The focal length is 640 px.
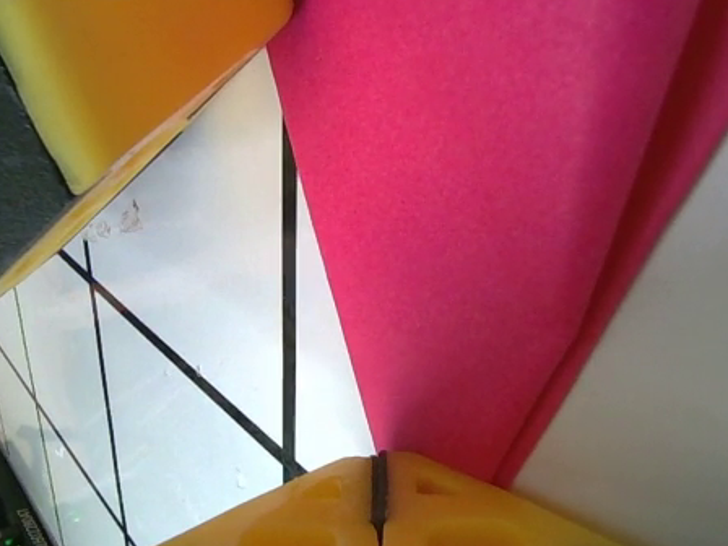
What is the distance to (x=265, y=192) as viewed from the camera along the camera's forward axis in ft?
0.349

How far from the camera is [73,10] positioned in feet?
0.210

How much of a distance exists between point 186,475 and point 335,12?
13.0 cm

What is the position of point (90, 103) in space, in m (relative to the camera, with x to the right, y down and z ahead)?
(-0.028, -0.018, 0.066)

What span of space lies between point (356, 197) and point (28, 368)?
0.860 feet

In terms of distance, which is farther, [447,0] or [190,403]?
[190,403]

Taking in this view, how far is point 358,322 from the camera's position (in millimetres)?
94

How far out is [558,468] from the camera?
74 mm

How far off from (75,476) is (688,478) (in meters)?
0.271

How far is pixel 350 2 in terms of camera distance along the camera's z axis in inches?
3.14

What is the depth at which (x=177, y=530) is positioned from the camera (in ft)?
0.612

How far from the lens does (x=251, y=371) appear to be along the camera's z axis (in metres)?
0.126

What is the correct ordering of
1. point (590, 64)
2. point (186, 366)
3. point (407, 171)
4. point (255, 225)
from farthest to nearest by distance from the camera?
point (186, 366) > point (255, 225) > point (407, 171) > point (590, 64)

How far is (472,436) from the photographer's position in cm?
8.2

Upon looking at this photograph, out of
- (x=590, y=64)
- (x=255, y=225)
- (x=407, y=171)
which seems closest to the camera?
(x=590, y=64)

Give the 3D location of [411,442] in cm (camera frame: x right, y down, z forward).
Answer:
(0.7, 2.4, 9.1)

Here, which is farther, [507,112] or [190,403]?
[190,403]

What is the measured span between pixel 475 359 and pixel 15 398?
33.4cm

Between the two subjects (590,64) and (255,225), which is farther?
(255,225)

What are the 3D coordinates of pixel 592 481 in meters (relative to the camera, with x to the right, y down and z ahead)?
(0.025, 0.023, 0.071)

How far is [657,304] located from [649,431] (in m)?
0.013

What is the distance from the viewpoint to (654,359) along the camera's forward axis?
0.062 meters
